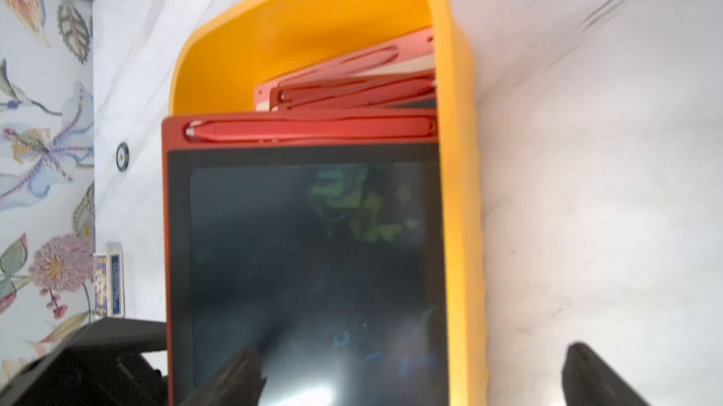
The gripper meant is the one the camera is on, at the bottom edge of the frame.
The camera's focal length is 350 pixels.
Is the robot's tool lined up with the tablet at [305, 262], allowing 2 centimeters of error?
No

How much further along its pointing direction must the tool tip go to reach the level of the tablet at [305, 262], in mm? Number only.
62

